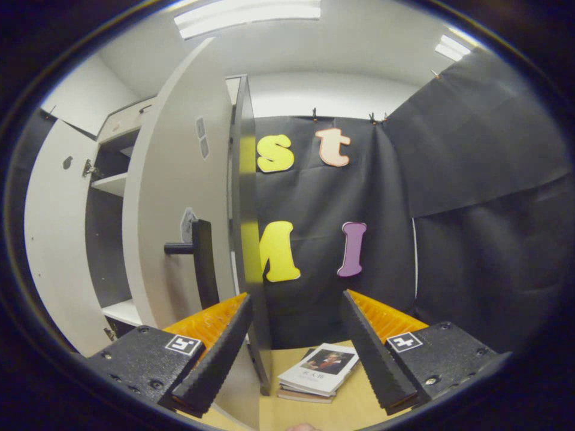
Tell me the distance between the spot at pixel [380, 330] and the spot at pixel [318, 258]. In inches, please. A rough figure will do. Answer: approximately 29 inches
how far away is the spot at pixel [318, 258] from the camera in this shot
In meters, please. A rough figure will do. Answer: approximately 0.81 meters
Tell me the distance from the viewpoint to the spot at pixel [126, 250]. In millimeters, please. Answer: approximately 93 millimeters
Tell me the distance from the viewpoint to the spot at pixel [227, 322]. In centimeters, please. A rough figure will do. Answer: approximately 10 centimeters
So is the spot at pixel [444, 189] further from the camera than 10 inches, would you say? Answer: yes
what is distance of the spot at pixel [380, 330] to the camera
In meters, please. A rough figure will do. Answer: approximately 0.08 meters
